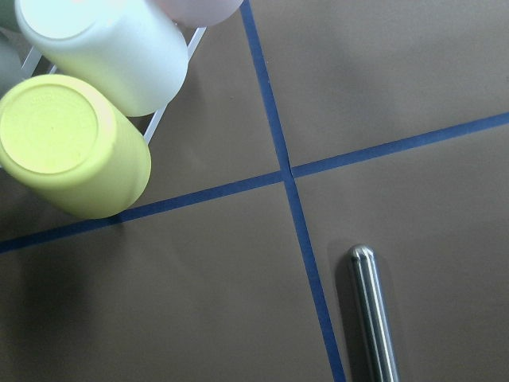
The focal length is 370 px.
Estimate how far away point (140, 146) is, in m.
0.233
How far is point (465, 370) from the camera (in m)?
0.312
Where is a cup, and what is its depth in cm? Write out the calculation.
Location: (69, 146)
Edge pixels: (39, 193), (104, 97)
Size in the image = √((104 - 39)² + (193 - 97)²) = 116 px
Actual size ≈ 5.6 cm
Depth = focal length · actual size / size in the image = 370 · 5.6 / 116 = 17.9 cm
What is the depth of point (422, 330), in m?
0.315
